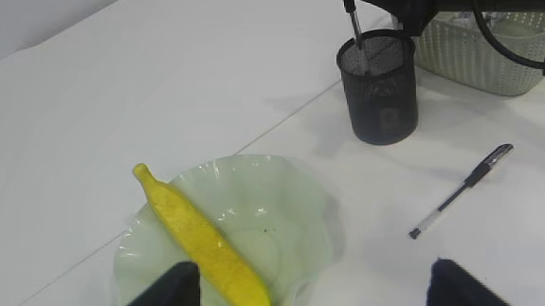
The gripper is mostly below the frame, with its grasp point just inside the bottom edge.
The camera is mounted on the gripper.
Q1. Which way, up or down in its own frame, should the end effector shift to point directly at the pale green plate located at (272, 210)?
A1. Down.

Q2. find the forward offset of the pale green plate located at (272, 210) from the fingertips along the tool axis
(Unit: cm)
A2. 36.1 cm.

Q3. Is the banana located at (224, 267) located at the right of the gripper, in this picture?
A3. No.

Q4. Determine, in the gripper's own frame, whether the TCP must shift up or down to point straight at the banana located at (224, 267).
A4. Down.

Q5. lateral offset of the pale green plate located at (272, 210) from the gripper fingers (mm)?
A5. 40 mm left.

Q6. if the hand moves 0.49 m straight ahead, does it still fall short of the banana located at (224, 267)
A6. No.

